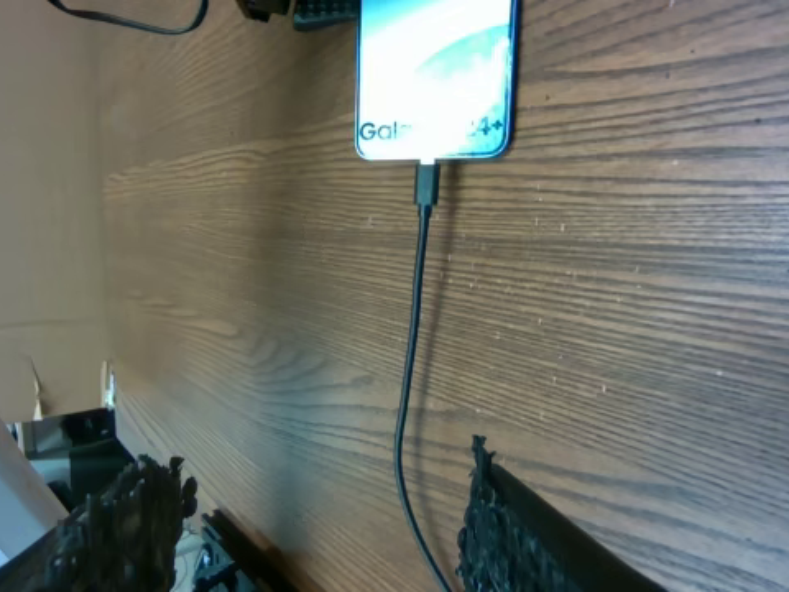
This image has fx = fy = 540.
Does the end effector have to travel left to line up with the phone at 438,43? Answer in JSON.
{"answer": false}

In the eye-in-hand camera, how far vertically is the phone at 438,43 from the gripper's approach line, in centimeters? Answer in JSON. Count down as positive.
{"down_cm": -7.5}

